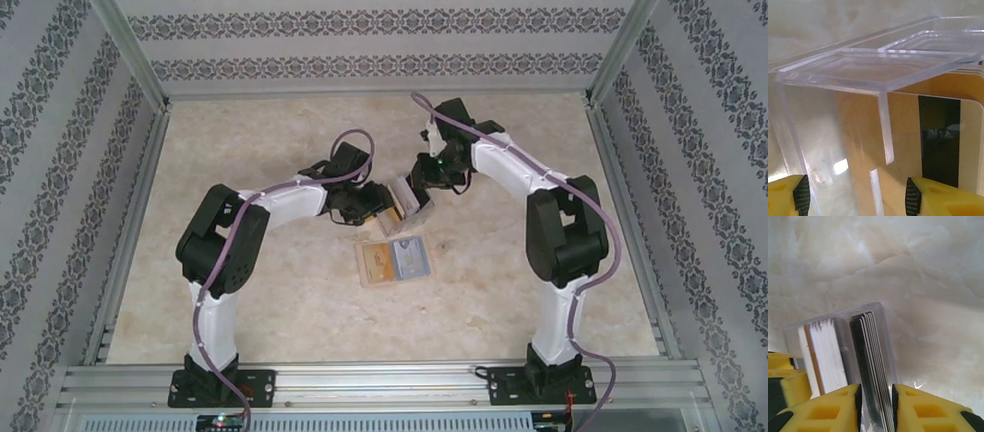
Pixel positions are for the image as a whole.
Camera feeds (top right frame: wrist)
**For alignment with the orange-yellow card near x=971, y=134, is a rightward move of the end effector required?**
Yes.

